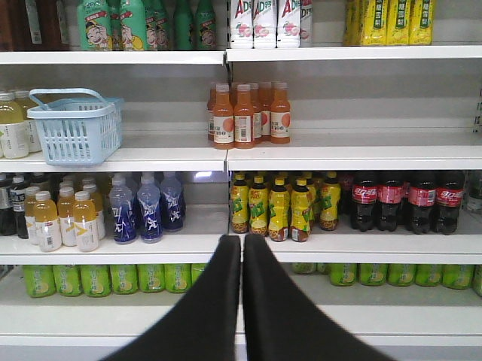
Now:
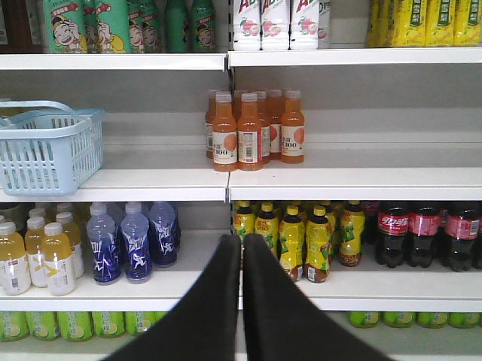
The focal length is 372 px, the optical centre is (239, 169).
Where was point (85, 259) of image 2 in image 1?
[106, 225]
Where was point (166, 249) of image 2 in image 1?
[174, 216]
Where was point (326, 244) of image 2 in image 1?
[307, 208]
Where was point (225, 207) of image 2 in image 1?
[223, 185]
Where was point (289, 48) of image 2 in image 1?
[276, 47]
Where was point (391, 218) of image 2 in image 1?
[362, 189]
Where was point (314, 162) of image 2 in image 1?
[298, 142]
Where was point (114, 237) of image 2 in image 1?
[131, 204]
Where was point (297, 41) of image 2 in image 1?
[282, 41]
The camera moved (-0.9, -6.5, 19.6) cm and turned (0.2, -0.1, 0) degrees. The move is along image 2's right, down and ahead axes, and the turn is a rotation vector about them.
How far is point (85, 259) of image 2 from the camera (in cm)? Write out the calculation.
In image 1: (106, 225)
Lens distortion: small
With the camera's turn undone = (106, 225) rotated by (-0.2, 0.1, 0) degrees = (107, 226)
Shift in y = 226 - 259 = -33 px
Pixels from centre = 226 - 169 = 57 px
Depth = (focal length * move down - pixels from centre * move ahead) / shift = (372 * (-6.5) - 57 * 19.6) / (-33) = (-2418 - 1117.2) / (-33) = -3535.2 / (-33) = 107.1 cm
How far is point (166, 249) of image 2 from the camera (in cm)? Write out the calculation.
In image 1: (174, 216)
Lens distortion: small
With the camera's turn undone = (174, 216) rotated by (-0.2, 0.1, 0) degrees = (175, 217)
Shift in y = 217 - 249 = -32 px
Pixels from centre = 217 - 169 = 48 px
Depth = (focal length * move down - pixels from centre * move ahead) / shift = (372 * (-6.5) - 48 * 19.6) / (-32) = (-2418 - 940.8) / (-32) = -3358.8 / (-32) = 105.0 cm
